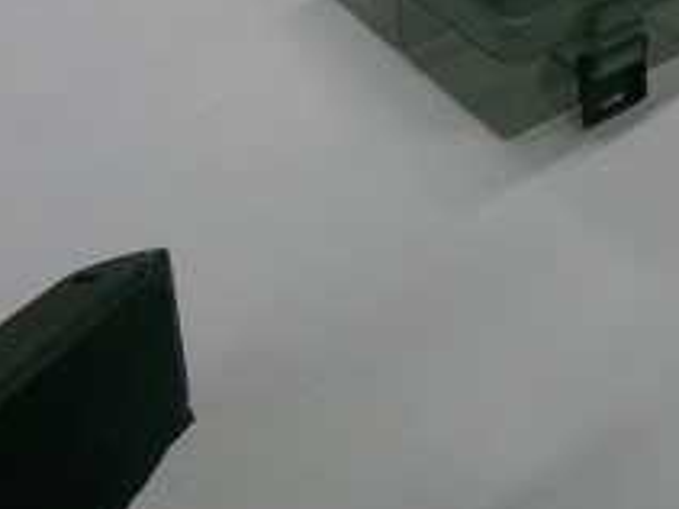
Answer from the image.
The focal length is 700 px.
Query: From the camera's point of view, is point (259, 488) or the latch at (613, 78) farther away? Reply in plain English.
Result: Of the pair the latch at (613, 78) and point (259, 488), the one farther out is the latch at (613, 78).
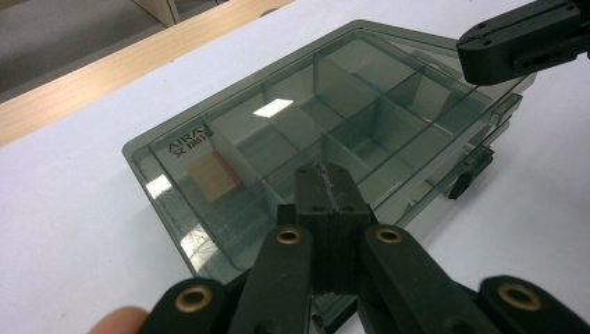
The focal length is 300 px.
Query: From the camera's point of view, is the lid at (348, 105) or the dark latch at (468, 173) farther away? Reply in plain English.
Result: Of the pair the dark latch at (468, 173) and the lid at (348, 105), the one farther out is the lid.
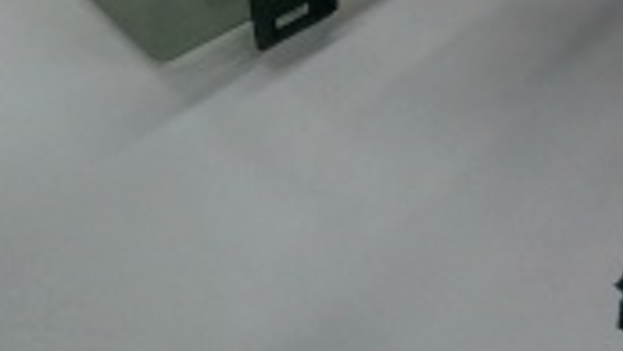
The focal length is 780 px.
Query: From the camera's point of view, is point (395, 177) or point (105, 270) farther away? Reply in plain English.
Result: Of the pair point (105, 270) and point (395, 177), the one farther out is point (395, 177).
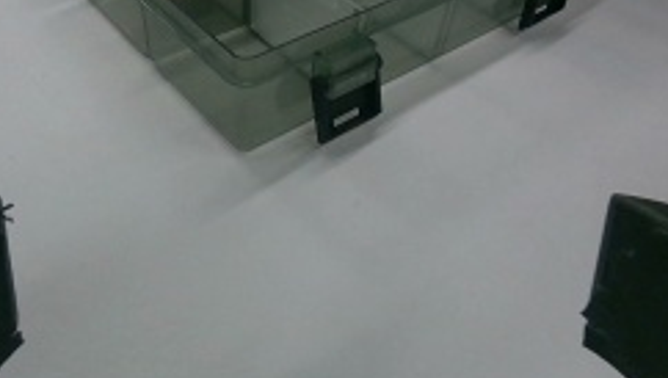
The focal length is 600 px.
Query: From the camera's point of view, is point (523, 296) or point (652, 20) farther away? Reply in plain English.
Result: Of the pair point (652, 20) and point (523, 296), the one farther out is point (652, 20).
